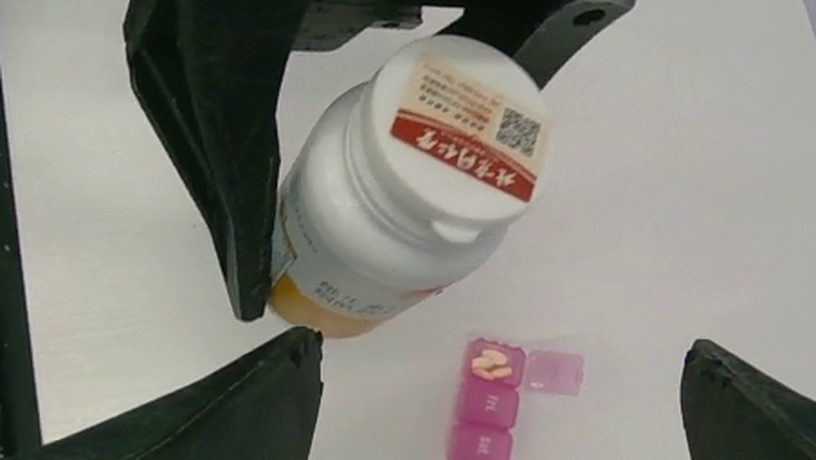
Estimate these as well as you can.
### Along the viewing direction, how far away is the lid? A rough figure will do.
approx. 5 inches

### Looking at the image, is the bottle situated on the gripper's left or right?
left

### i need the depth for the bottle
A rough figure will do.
approx. 5 inches

